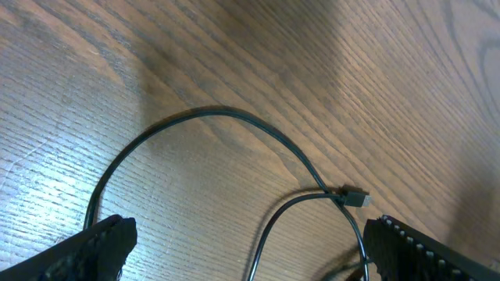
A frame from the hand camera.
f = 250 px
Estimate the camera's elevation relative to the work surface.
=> 19.0 cm
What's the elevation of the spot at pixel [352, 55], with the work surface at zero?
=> 0.0 cm
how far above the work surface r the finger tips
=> 10.9 cm
